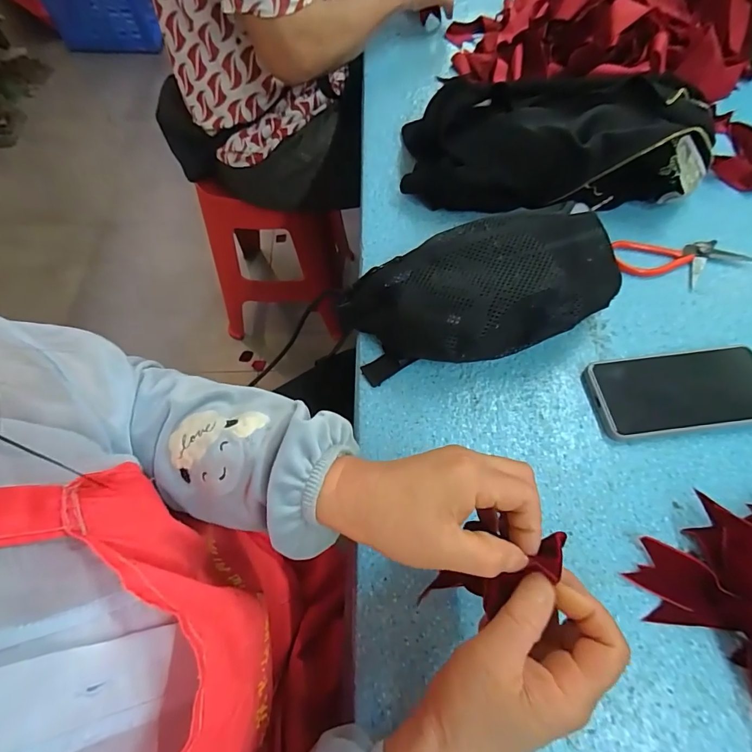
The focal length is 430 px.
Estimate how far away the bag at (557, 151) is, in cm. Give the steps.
Edge pixels: (403, 146), (715, 138)
Real size ≈ 36.7 cm
Size in the image = sqrt((715 - 403)^2 + (146 - 138)^2) = 312 px
Distance = focal length * real size / size in the image = 430 * 36.7 / 312 = 50.6 cm
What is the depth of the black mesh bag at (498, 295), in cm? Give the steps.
Edge pixels: (344, 327), (609, 239)
Real size ≈ 26.0 cm
Size in the image = sqrt((609 - 344)^2 + (327 - 239)^2) = 279 px
Distance = focal length * real size / size in the image = 430 * 26.0 / 279 = 40.1 cm
